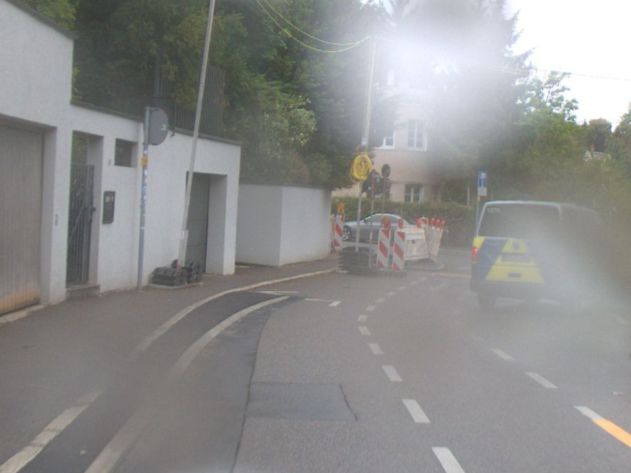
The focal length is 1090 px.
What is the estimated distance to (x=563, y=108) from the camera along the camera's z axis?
250 ft

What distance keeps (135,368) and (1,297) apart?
3.47 metres

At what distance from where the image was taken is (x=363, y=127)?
109 feet

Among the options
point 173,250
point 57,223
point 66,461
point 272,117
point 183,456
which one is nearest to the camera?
point 66,461

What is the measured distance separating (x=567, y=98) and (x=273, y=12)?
4891 centimetres

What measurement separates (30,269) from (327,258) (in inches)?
769

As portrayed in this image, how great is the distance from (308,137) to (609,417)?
21.9 meters

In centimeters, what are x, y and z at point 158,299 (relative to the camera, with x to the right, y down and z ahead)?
(-247, 94, 1727)

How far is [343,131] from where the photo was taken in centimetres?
3223

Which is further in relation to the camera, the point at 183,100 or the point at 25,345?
the point at 183,100

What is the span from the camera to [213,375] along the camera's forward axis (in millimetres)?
10269

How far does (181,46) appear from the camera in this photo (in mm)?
20310

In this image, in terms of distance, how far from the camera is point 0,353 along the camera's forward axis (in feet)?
35.0

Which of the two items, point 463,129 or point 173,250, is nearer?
point 173,250

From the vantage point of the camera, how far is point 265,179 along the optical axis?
2849 centimetres

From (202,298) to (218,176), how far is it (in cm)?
639

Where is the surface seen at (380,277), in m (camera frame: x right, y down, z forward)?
(1.61, 0.97, 26.92)

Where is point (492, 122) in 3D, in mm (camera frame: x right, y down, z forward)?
(8663, -5344, 53135)

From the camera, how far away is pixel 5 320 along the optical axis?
41.8 feet

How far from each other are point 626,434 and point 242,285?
1407 centimetres

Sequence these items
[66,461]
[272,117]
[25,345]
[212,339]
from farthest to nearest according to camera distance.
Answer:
1. [272,117]
2. [212,339]
3. [25,345]
4. [66,461]

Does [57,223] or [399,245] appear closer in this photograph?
[57,223]

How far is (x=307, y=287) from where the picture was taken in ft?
73.1
